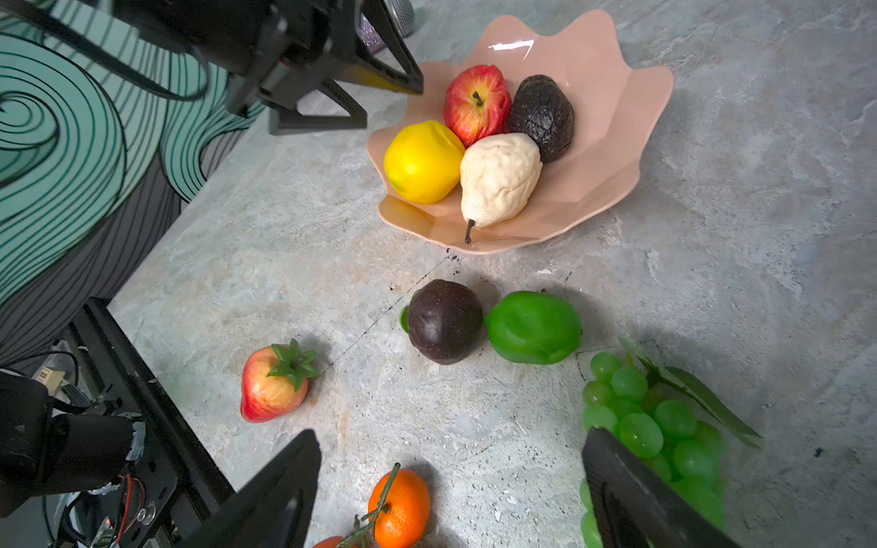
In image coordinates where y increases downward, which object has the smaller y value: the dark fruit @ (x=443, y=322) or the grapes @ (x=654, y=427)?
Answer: the dark fruit
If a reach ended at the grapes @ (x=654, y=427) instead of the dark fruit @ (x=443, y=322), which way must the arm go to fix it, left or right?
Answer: left
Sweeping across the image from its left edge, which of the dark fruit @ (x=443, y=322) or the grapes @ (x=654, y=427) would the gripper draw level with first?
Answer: the dark fruit
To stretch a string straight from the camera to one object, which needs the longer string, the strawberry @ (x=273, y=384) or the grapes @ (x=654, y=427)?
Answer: the strawberry
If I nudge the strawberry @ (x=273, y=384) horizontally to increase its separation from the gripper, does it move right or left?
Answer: left
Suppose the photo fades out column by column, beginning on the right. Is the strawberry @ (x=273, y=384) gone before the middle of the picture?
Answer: no
